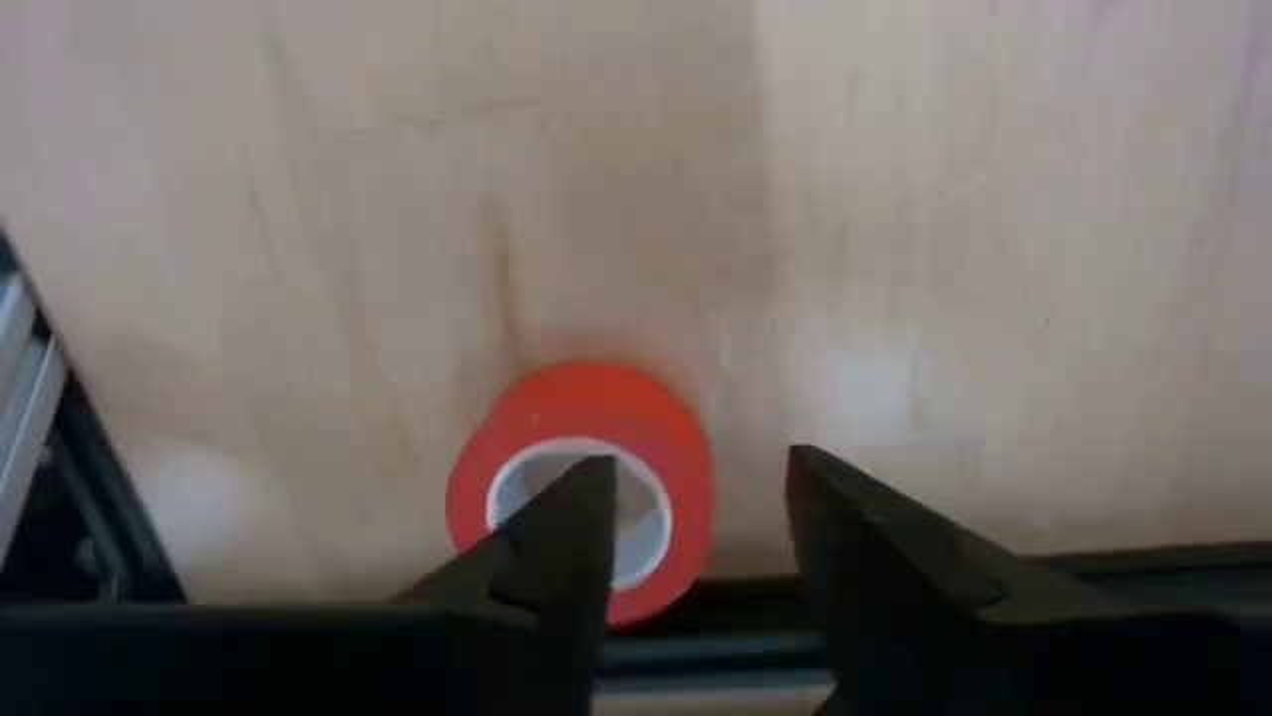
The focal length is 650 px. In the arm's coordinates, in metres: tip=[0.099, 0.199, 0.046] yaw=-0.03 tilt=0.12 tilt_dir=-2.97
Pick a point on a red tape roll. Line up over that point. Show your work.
Red tape roll: pixel (593, 406)
Spot straight below the gripper: (706, 365)
Gap right in the picture: about -0.023 m
Gap up in the picture: about -0.002 m
Picture right, in the arm's axes = (cos(yaw), sin(yaw)) = (cos(-0.03), sin(-0.03)) = (1.000, -0.030)
Picture up, in the arm's axes = (-sin(yaw), cos(yaw)) = (0.030, 1.000)
Move = gap right * picture right + gap up * picture up = -0.023 * (1.000, -0.030) + (-0.002) * (0.030, 1.000) = (-0.023, -0.001) m
Target = tip + move = (0.099, 0.199) + (-0.023, -0.001) = (0.076, 0.198) m
Length of the move = sqrt((-0.023)^2 + (-0.001)^2) = 0.023 m
Already lined up (within 0.02 m)? 0.023 >= 0.02, so no
